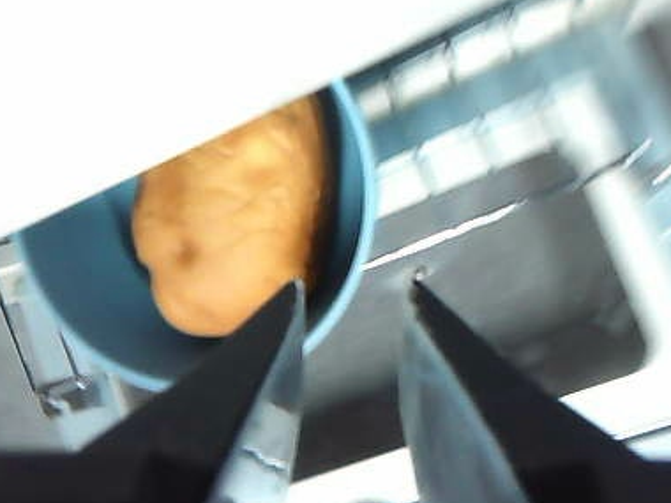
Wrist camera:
- How far are the tips of the gripper jaws from the potato at (233, 221)? A rough figure will do. Don't use digits.
- One hundred twelve millimetres
- Estimate the left/right move needed to align the gripper with the bowl at (83, 276). A rough figure will do. Don't use digits.
- Ninety millimetres to the left
- What advance is still needed to bring the fingertips level with the bowl at (83, 276)? A rough figure will do. Don't use digits.
- One hundred thirteen millimetres
